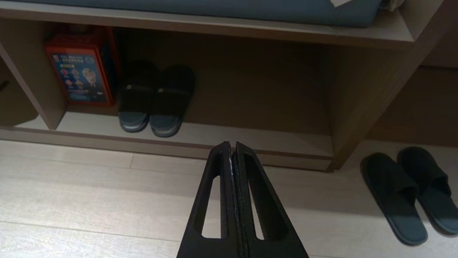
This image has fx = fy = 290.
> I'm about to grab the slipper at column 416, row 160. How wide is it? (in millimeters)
88 mm
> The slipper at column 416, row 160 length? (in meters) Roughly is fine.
0.27 m
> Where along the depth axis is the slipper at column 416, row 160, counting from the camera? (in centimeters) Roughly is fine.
84 cm
